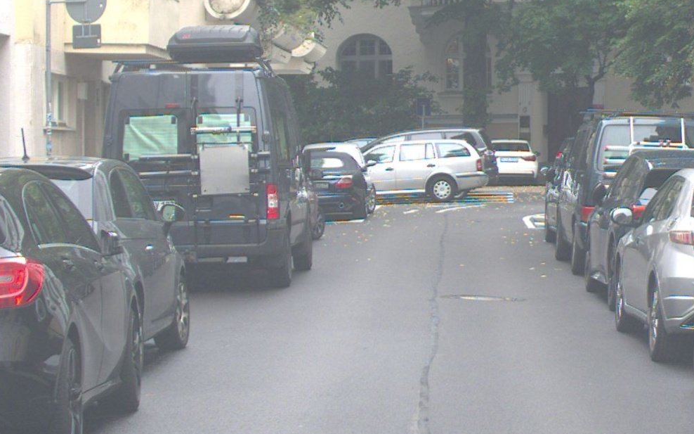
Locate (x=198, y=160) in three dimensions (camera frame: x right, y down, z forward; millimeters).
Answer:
(-1550, -595, 25249)

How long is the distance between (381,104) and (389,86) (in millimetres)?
726

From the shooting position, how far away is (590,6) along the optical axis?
71.1 meters

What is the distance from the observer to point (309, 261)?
2599 cm

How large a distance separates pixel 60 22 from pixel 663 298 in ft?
49.6

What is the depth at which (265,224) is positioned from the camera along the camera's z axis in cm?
2522

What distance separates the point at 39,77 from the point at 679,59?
3887 cm

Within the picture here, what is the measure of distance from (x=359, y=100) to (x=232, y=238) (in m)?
53.0

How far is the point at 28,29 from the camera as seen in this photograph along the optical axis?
31257 mm

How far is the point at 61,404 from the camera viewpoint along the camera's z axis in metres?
10.9

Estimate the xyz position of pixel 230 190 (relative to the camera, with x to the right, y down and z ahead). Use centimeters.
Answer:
(-121, -27, 2507)

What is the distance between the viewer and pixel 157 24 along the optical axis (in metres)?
34.2

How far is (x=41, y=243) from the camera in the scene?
35.8ft

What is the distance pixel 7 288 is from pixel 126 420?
2.97m

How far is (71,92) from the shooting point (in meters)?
32.4

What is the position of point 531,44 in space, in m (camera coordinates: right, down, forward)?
(5.75, -5.32, 74.74)

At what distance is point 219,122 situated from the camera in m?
25.4

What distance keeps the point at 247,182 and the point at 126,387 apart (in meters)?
12.1

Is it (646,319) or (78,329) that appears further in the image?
(646,319)
